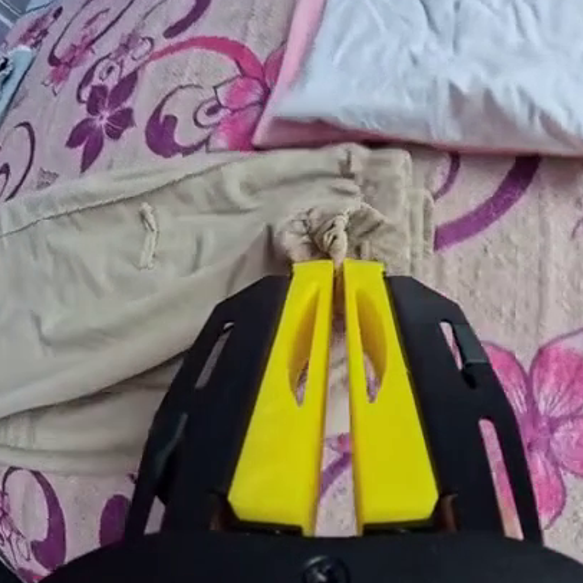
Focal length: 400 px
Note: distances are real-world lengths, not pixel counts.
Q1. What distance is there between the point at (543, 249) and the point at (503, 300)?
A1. About 4.3 cm, straight-line.

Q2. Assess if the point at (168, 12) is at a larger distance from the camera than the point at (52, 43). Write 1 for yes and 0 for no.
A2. 0

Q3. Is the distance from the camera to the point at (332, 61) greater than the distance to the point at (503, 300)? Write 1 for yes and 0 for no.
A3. 1

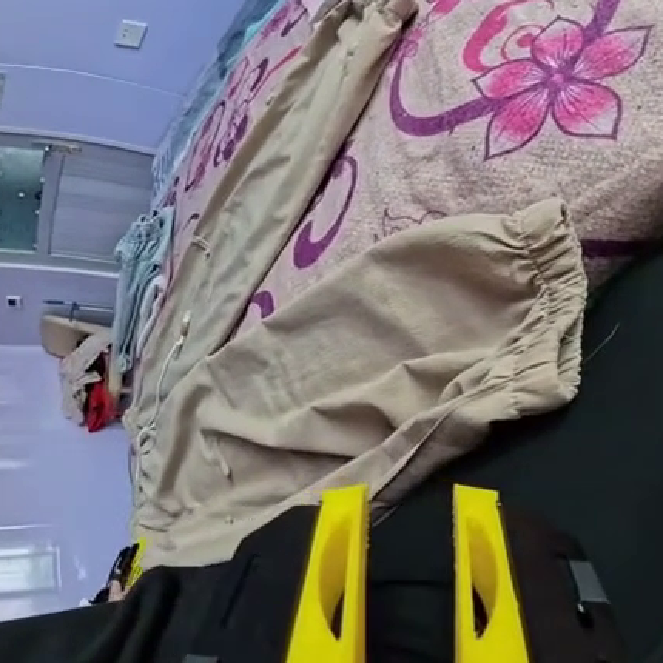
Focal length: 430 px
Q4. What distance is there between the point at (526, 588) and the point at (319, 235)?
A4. About 40.1 cm, straight-line.

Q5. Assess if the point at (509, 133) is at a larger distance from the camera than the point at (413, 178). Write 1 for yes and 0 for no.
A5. 0

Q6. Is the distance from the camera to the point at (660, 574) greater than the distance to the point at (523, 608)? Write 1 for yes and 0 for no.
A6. 1

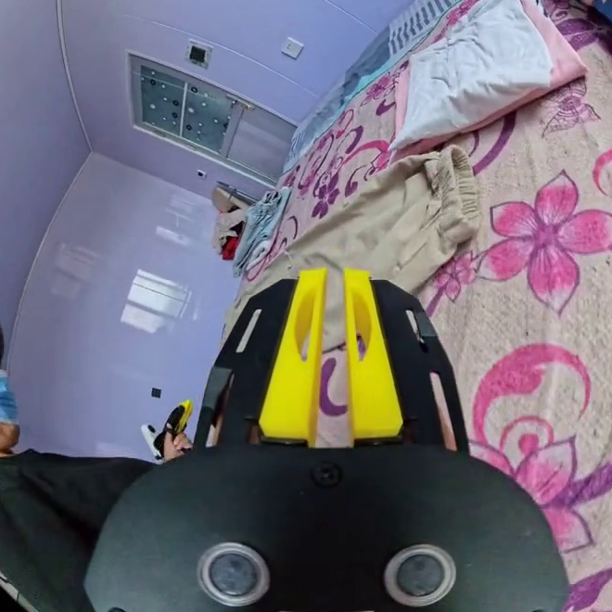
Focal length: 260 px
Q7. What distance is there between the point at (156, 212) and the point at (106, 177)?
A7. About 77.4 cm, straight-line.

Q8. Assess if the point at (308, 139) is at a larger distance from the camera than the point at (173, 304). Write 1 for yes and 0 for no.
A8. 0

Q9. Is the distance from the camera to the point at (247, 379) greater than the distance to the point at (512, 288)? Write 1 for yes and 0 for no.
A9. 0

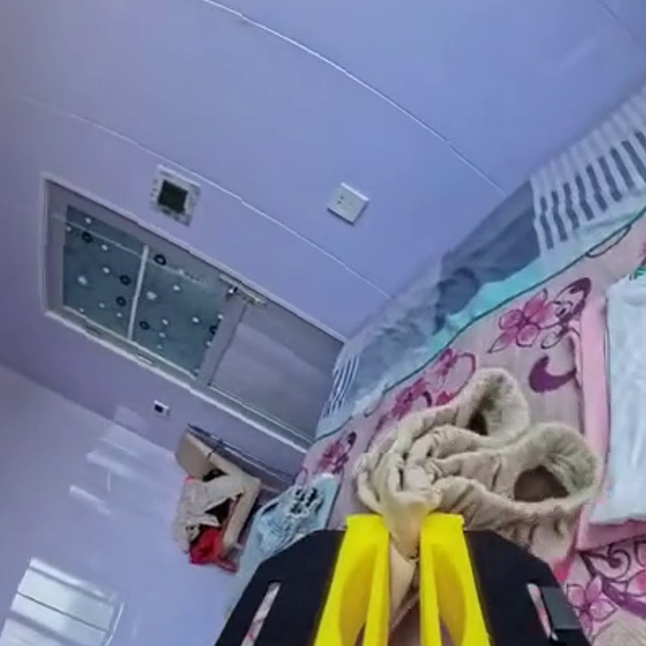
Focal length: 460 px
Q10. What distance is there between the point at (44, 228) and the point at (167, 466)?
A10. About 167.2 cm, straight-line.

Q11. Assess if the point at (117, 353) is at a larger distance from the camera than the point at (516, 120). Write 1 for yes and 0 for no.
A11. 1

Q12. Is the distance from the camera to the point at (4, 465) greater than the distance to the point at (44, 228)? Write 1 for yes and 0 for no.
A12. 1

